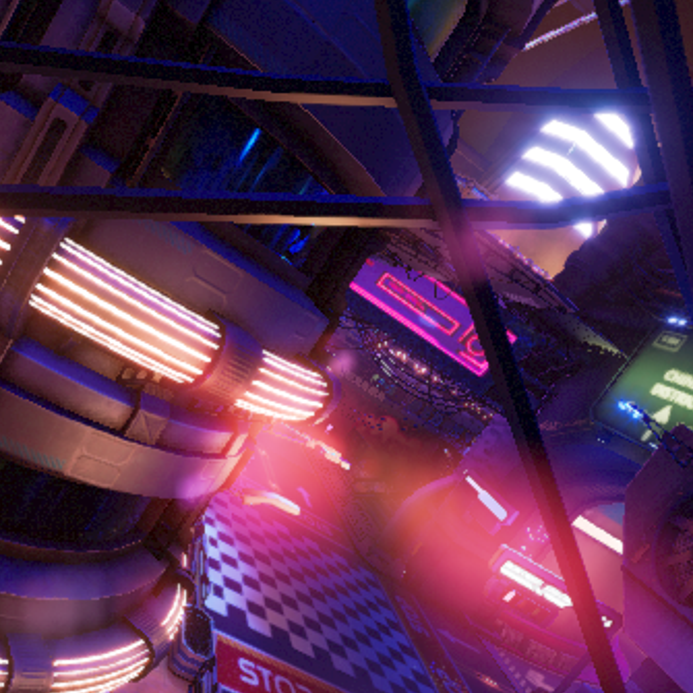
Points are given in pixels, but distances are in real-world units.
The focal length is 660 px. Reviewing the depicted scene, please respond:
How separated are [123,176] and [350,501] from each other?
133 feet

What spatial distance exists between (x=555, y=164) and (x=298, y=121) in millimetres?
57249

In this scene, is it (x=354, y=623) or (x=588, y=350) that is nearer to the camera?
(x=354, y=623)

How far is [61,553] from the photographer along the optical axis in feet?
26.6

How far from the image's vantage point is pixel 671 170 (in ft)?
2.36

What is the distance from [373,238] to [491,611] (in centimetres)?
3324

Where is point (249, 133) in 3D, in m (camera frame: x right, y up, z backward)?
(-1.13, 2.33, -7.59)

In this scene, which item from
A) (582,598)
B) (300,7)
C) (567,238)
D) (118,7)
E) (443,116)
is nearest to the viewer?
(582,598)

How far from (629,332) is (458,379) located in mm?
8746

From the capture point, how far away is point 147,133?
6.92 meters

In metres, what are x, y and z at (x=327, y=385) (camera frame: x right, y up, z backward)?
(-0.29, -0.57, -8.94)

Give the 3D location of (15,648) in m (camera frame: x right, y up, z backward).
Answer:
(-3.99, -3.63, -7.25)

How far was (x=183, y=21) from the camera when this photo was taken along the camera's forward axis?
6.26 metres

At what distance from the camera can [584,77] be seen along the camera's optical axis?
60.7 meters

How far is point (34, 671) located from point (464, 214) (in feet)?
27.7

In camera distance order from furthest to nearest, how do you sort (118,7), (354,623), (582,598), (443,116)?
(354,623)
(443,116)
(118,7)
(582,598)

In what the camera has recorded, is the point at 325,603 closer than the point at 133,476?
No

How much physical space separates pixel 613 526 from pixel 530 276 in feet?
104

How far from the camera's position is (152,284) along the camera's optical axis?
6828mm

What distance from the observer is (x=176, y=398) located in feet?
26.2

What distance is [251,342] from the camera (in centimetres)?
713

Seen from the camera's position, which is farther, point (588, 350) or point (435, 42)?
point (588, 350)

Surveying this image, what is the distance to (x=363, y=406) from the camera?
58.5 metres
